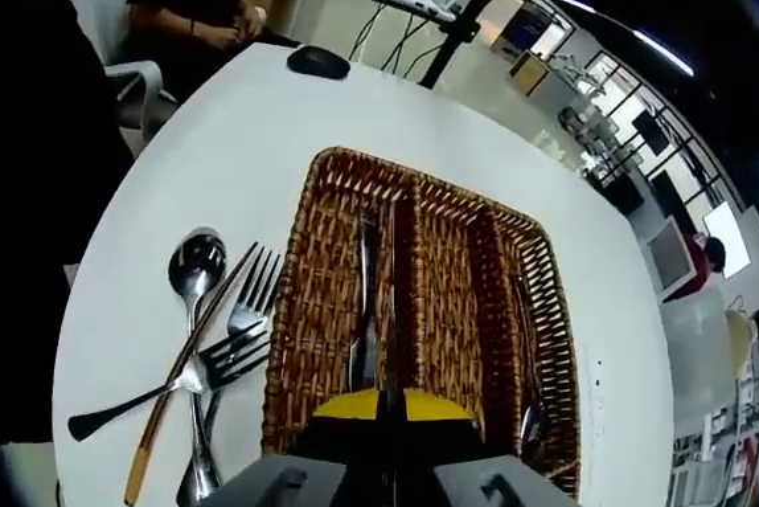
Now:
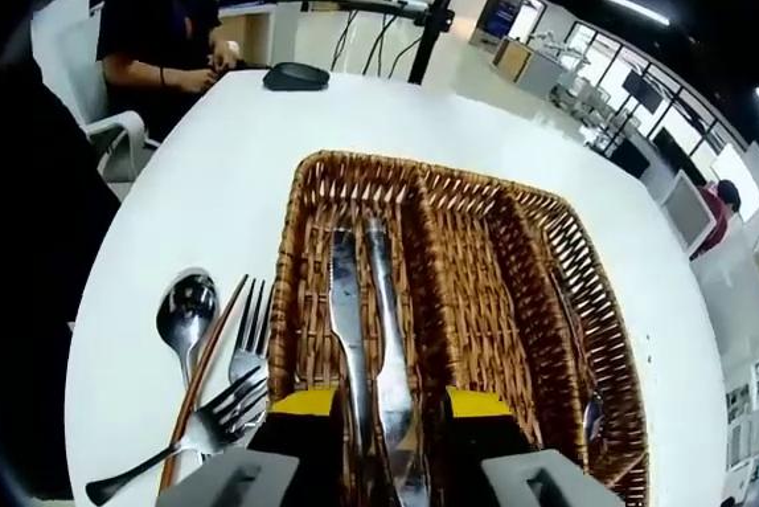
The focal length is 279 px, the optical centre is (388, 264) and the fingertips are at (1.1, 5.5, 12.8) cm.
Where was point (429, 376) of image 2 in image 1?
[396, 352]
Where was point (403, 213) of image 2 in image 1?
[397, 212]
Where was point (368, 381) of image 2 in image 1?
[344, 349]
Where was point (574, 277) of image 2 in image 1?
[537, 294]
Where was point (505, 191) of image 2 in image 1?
[488, 208]
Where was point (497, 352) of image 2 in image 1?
[457, 345]
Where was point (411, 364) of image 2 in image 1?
[383, 340]
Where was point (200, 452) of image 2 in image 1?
[192, 391]
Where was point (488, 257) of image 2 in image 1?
[462, 262]
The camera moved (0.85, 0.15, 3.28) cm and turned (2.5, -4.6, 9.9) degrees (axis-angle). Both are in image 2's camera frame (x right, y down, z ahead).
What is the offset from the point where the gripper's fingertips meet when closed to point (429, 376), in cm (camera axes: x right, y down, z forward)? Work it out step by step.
Same point in image 1: (396, 352)
Lens distortion: too large to triangulate
Depth by eye ≈ 15.1 cm
Right of the camera ≈ 2.4 cm
Down from the camera ≈ 6.5 cm
Offset = (right, down, depth) - fingertips = (2.4, 6.5, 15.1) - (1.1, 5.5, 12.8) = (1.3, 1.0, 2.3) cm
Between the fingers? no
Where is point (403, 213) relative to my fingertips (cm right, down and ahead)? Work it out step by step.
Same point in image 1: (397, 212)
Lens distortion: small
Corrected for the turn = (397, 212) rotated by (-2.5, 4.6, -9.9) degrees = (411, 222)
Disparity in y = 222 - 213 = 9 px, too small to triangulate
Depth by eye ≈ 22.1 cm
Right of the camera = (x - centre x) * depth / focal length = (403 - 388) * 22.1 / 279 = 1.2 cm
Down from the camera = (y - centre y) * depth / focal length = (213 - 264) * 22.1 / 279 = -4.0 cm
Offset = (right, down, depth) - fingertips = (1.2, -4.0, 22.1) - (1.1, 5.5, 12.8) = (0.1, -9.5, 9.3) cm
Between the fingers? no
